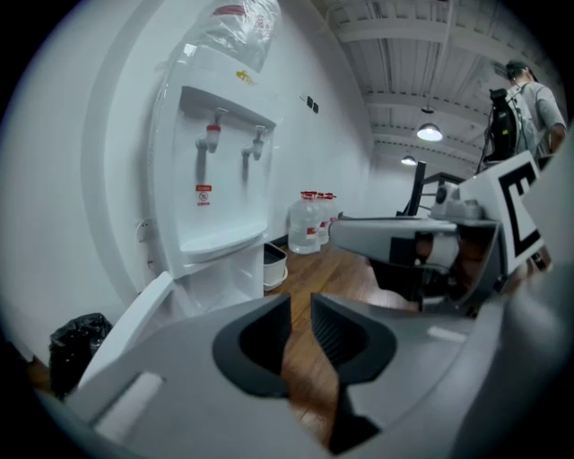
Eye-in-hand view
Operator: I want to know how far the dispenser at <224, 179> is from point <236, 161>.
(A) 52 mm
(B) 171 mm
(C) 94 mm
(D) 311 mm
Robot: A
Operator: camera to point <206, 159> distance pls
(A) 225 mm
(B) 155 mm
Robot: A
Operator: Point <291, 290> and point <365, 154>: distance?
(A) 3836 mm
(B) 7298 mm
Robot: A
